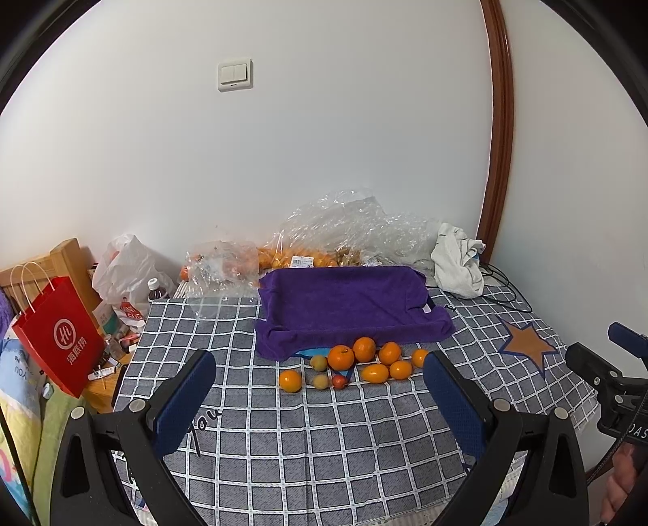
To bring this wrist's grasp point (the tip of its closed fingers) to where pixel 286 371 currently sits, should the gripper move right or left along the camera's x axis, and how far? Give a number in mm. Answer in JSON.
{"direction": "left", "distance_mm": 50}

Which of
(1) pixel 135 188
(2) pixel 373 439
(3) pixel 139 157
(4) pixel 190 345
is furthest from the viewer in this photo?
(1) pixel 135 188

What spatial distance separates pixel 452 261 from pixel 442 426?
0.397 meters

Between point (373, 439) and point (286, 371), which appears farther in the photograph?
point (286, 371)

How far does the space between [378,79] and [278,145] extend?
12.87 inches

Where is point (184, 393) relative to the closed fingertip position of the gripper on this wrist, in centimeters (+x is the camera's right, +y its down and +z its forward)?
(-5.0, 0.7, -5.5)

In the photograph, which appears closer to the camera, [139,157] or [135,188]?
[139,157]

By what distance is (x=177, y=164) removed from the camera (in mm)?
538

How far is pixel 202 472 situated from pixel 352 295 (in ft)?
1.478

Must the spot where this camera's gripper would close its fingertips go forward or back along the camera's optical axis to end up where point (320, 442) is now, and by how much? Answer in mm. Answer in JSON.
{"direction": "forward", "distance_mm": 145}

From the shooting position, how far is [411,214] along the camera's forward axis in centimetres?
70.3

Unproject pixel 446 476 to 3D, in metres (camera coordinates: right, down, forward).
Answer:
(0.166, 0.257, 0.218)

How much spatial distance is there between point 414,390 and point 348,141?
1.929ft

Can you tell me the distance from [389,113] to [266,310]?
586 millimetres

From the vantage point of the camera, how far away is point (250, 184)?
603 mm

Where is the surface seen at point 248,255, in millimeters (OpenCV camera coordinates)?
(-175, -61, 592)

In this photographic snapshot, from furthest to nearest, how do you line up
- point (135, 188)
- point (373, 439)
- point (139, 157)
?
point (135, 188) > point (139, 157) > point (373, 439)

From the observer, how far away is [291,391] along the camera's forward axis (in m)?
0.341

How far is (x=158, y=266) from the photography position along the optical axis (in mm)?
685

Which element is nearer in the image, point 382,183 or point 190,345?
point 190,345

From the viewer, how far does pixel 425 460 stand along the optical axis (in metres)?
0.244

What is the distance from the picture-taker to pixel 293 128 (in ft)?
1.769

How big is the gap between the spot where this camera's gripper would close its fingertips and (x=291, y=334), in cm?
28.0

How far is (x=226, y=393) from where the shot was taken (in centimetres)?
33.5

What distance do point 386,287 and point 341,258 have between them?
148 mm

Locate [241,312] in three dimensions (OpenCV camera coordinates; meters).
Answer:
(-0.160, 0.066, 0.490)

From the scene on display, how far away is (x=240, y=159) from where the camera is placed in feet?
1.850
